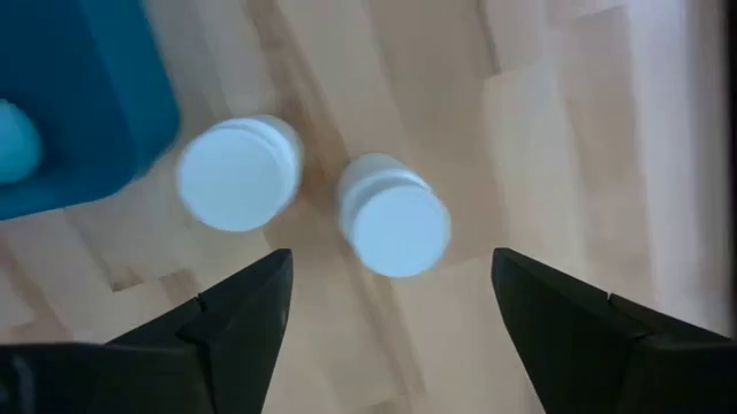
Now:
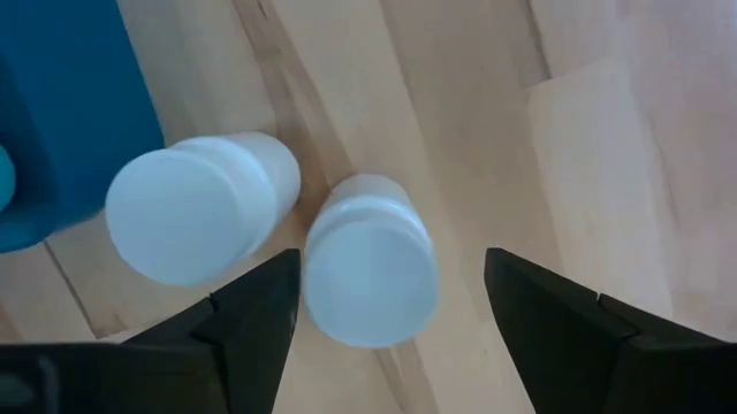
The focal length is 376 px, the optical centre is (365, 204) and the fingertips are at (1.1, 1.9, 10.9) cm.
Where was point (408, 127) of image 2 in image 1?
[390, 111]
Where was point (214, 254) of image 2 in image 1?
[262, 208]
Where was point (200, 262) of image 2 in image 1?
[251, 213]
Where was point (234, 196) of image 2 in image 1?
[278, 167]
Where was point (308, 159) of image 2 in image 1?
[308, 138]
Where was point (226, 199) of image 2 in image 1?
[273, 169]
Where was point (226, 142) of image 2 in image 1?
[259, 121]
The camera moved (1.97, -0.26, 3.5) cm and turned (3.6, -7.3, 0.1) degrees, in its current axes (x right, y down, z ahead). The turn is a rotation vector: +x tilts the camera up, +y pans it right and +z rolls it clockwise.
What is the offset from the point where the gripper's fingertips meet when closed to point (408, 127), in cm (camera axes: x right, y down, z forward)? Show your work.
In image 1: (390, 111)
Lens distortion: small
Without the rotation = (390, 111) rotated by (-3.6, 7.3, -0.1) degrees = (438, 134)
Parallax in x = 438 - 408 = 30 px
Pixels from centre = 438 - 365 = 73 px
Depth = (focal length × move right - pixels from centre × move ahead) / parallax = (376 × 1.97 - 73 × 3.5) / 30 = (740.72 - 255.5) / 30 = 485.22 / 30 = 16.2 cm
Right of the camera = (x - centre x) × depth / focal length = (408 - 365) × 16.2 / 376 = 1.9 cm
Down from the camera = (y - centre y) × depth / focal length = (127 - 204) × 16.2 / 376 = -3.3 cm
Offset = (right, down, depth) - fingertips = (1.9, -3.3, 16.2) - (1.1, 1.9, 10.9) = (0.8, -5.2, 5.3) cm
Is that point where the fingertips would close? no
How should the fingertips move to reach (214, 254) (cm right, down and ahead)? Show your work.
In image 1: (262, 208)
Lens distortion: small
Without the rotation = (262, 208) rotated by (-3.6, 7.3, -0.1) degrees = (312, 231)
Parallax in x = 312 - 214 = 98 px
Pixels from centre = 312 - 365 = -53 px
Depth = (focal length × move right - pixels from centre × move ahead) / parallax = (376 × 1.97 - (-53) × 3.5) / 98 = (740.72 - (-185.5)) / 98 = 926.22 / 98 = 9.5 cm
Right of the camera = (x - centre x) × depth / focal length = (214 - 365) × 9.5 / 376 = -3.8 cm
Down from the camera = (y - centre y) × depth / focal length = (254 - 204) × 9.5 / 376 = 1.3 cm
Offset = (right, down, depth) - fingertips = (-3.8, 1.3, 9.5) - (1.1, 1.9, 10.9) = (-4.9, -0.6, -1.4) cm
Is that point where the fingertips would close? maybe
